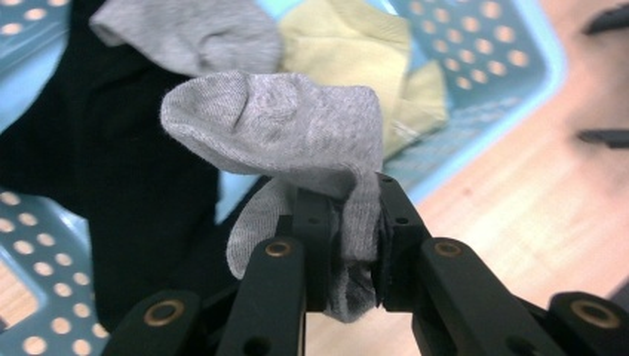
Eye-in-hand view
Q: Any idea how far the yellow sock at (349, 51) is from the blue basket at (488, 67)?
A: around 0.087 m
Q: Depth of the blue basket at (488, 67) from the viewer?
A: around 0.194 m
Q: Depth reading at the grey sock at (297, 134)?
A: around 0.104 m
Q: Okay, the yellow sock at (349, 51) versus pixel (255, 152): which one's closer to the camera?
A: pixel (255, 152)
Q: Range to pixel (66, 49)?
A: around 0.195 m
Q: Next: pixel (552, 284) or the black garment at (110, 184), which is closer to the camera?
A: the black garment at (110, 184)
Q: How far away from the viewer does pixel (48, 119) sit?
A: around 0.194 m
